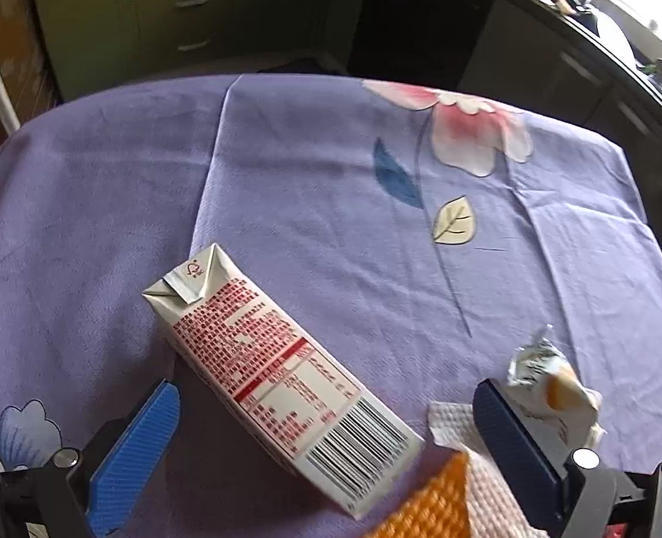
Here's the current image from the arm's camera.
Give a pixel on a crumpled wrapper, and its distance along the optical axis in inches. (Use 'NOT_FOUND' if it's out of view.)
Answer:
column 550, row 386, 5.8 in
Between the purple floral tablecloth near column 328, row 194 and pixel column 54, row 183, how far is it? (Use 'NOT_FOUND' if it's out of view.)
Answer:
7.4 in
